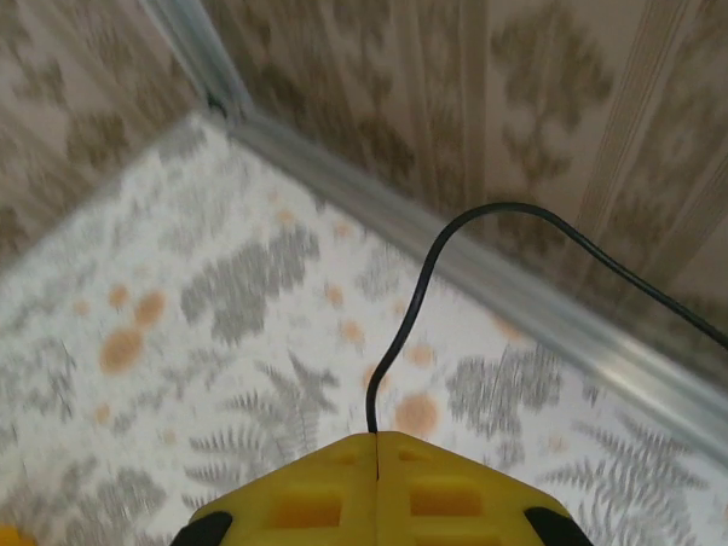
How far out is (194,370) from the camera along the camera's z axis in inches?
14.72

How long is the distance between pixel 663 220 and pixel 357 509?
0.26 m

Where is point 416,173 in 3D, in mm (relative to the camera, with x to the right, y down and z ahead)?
(46, -87, 414)

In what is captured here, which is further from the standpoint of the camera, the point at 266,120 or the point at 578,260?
the point at 266,120

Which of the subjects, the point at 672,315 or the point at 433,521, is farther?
the point at 672,315

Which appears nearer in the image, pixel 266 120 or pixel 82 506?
pixel 82 506

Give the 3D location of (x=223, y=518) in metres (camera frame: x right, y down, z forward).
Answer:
(-0.019, 0.033, 0.063)

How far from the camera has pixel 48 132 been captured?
0.47m

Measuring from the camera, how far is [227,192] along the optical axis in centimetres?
45.7

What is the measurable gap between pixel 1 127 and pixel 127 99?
11.8 cm

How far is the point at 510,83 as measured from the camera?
0.847 ft

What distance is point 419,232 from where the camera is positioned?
0.39 metres

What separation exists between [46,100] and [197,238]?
0.654 feet

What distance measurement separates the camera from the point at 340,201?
420 mm

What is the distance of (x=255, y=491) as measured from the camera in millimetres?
69

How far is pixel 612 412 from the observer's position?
0.973 ft

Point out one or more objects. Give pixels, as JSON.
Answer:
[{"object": "black cable", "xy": [512, 204]}]

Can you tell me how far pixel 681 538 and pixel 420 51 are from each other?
322 millimetres
